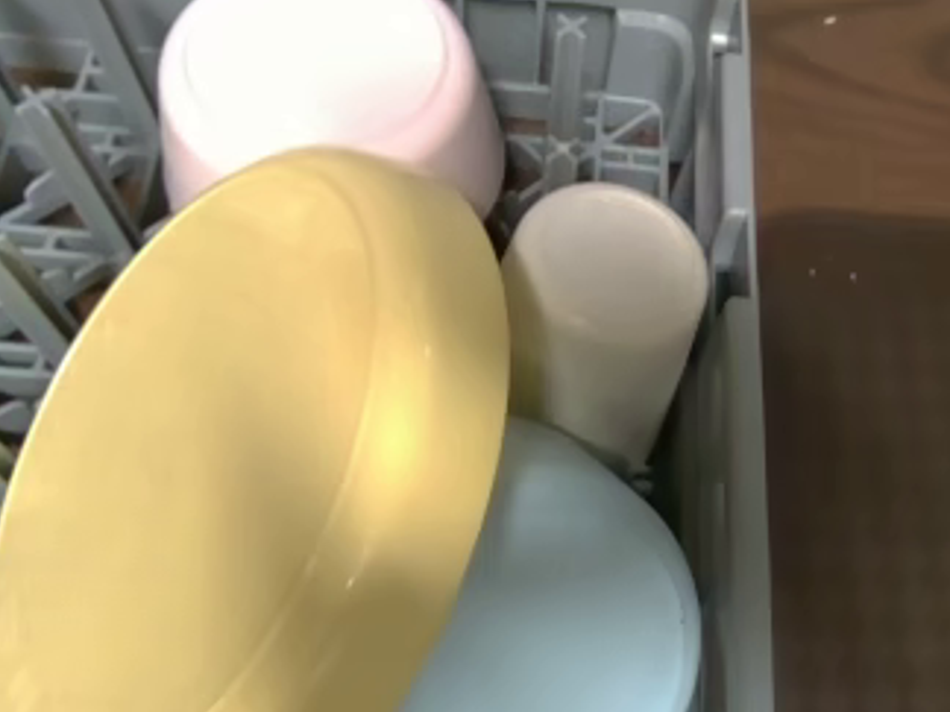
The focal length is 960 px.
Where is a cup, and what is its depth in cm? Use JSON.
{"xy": [315, 51], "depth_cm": 29.5}
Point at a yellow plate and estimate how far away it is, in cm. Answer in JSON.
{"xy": [250, 490], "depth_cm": 19.4}
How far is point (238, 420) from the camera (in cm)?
20.6
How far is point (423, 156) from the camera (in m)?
0.290
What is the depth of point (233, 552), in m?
0.191
